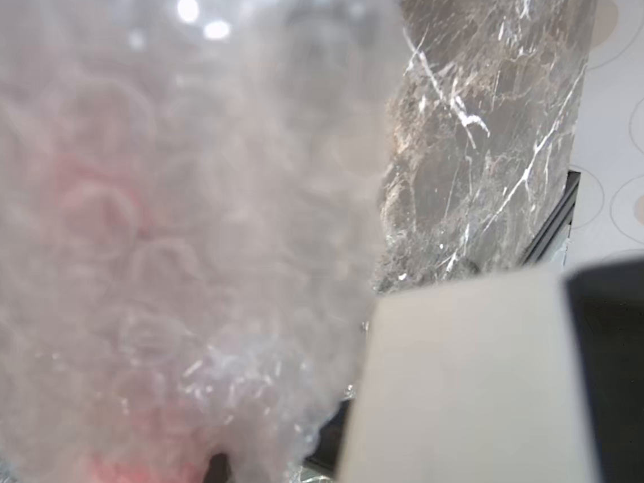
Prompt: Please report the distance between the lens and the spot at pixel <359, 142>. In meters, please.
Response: Estimated at 0.212 m.

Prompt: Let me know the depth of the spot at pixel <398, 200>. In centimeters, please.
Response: Approximately 25.5 cm.

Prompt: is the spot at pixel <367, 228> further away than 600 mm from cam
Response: Nope

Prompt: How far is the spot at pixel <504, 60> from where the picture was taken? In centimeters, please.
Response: The depth is 33.5 cm.

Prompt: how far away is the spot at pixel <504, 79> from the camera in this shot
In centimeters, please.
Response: Close to 34.4 cm.

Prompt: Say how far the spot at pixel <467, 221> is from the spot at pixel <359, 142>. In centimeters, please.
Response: Looks like 17.7 cm.

